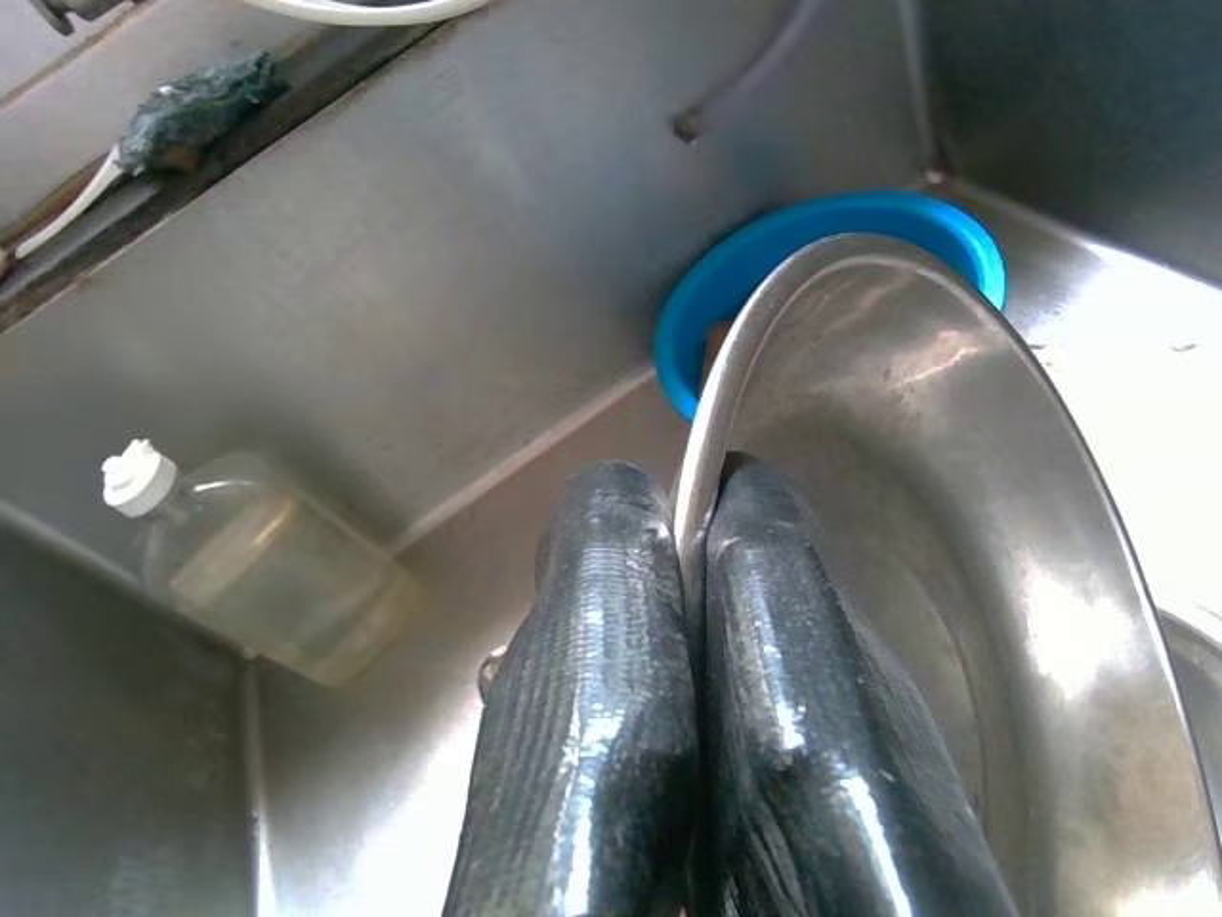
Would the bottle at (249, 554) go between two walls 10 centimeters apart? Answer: yes
